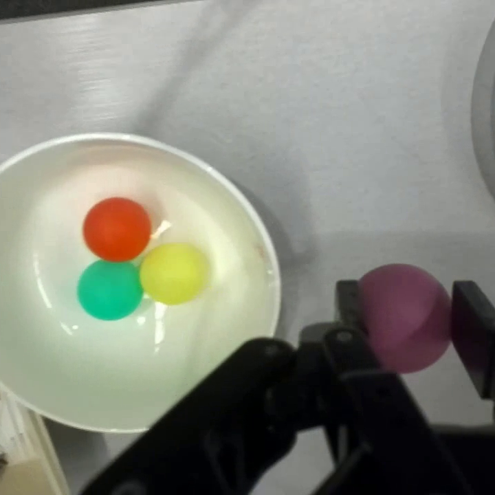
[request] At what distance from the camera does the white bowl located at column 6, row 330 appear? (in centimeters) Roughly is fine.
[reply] 31
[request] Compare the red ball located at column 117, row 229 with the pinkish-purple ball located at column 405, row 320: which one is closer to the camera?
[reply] pinkish-purple ball
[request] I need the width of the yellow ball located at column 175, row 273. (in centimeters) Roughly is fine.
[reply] 4
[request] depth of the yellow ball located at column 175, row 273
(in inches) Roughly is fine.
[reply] 12
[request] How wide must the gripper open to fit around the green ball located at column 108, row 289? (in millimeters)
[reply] 40
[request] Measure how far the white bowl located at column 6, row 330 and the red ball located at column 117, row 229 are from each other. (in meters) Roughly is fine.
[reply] 0.09
